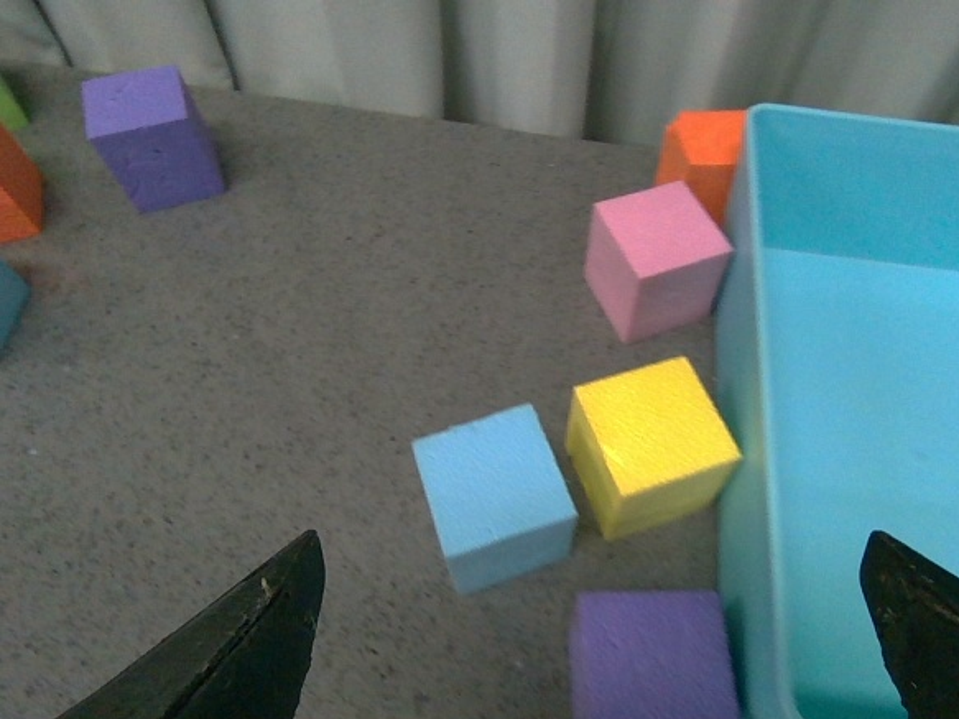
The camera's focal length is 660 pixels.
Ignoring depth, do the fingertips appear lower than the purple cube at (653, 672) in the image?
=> no
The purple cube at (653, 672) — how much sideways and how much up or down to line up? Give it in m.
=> right 0.040 meters / down 0.143 meters
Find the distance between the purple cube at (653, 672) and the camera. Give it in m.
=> ~0.248 meters
